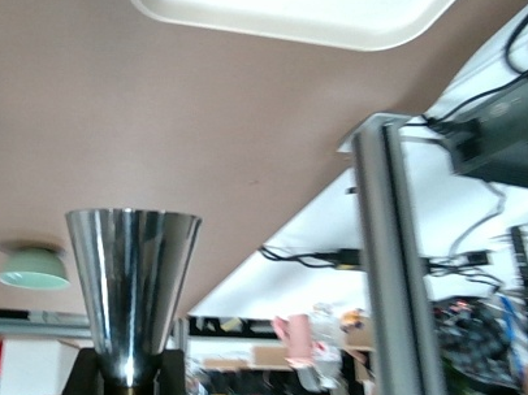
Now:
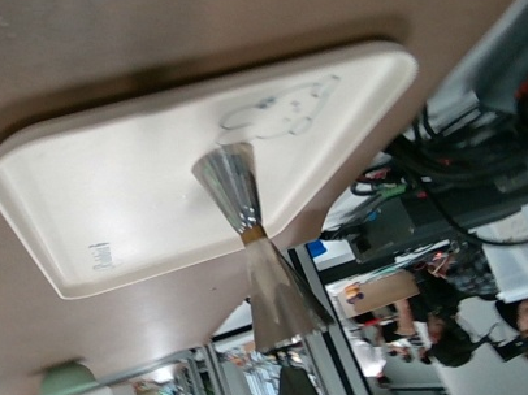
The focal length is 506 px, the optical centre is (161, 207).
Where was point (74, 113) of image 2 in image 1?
out of view
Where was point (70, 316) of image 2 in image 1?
[98, 108]
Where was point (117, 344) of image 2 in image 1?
hidden
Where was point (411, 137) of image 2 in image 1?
out of view
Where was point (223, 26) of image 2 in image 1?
out of view
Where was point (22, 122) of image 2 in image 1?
out of view
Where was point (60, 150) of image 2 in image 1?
out of view
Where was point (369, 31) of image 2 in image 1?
out of view
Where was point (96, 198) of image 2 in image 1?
out of view
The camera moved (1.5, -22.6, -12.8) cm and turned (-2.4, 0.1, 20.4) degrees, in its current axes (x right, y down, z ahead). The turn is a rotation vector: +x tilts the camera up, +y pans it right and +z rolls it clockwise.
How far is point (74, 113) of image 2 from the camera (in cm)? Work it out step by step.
Match in image 1: out of view, so can't triangulate
Estimated depth ≈ 21.4 cm
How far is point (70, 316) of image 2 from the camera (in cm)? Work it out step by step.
Match in image 1: (98, 108)
Lens distortion: small
With the camera's turn undone = (98, 108) rotated by (2.4, -0.1, -20.4) degrees = (62, 115)
Shift in y = 115 − 316 = -201 px
Pixels from centre = 115 − 207 = -92 px
Depth = (focal length × move down − pixels from centre × move ahead) ÷ shift = (506 × (-22.6) − (-92) × (-12.8)) ÷ (-201) = (-11435.6 − 1177.6) ÷ (-201) = -12613.2 ÷ (-201) = 62.8 cm
